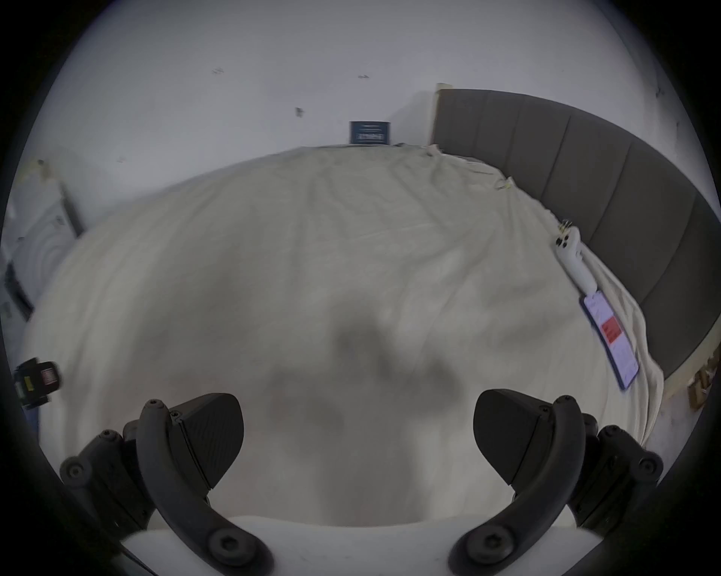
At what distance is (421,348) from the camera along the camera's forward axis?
0.553 feet

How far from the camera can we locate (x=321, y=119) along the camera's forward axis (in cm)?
70.3

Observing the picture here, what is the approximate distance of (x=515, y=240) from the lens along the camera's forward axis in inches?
11.03

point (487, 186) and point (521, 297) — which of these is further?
point (487, 186)

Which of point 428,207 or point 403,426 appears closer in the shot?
point 403,426

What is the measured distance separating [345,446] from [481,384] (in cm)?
11.6

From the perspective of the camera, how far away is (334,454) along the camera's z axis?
113 mm

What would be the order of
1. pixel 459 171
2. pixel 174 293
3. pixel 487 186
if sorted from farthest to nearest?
pixel 459 171, pixel 487 186, pixel 174 293

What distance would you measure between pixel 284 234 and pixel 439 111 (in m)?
0.864

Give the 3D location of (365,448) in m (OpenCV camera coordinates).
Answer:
(0.003, 0.107, 0.117)

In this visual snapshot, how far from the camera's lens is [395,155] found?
579 millimetres

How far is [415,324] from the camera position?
184 millimetres

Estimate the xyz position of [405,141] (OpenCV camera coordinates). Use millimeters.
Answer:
(208, -687, 836)

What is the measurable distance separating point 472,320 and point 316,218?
0.247 meters

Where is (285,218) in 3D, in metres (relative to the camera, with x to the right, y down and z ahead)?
(-0.115, -0.107, 0.302)

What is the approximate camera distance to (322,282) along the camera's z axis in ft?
0.706

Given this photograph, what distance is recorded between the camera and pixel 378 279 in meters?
0.220

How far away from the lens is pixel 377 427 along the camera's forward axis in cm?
12.7

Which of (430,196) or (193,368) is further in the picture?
(430,196)

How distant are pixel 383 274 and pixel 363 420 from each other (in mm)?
143

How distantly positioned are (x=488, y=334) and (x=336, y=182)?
0.386m

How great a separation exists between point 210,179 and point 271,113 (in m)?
0.401

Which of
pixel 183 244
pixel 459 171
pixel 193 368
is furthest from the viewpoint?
pixel 459 171
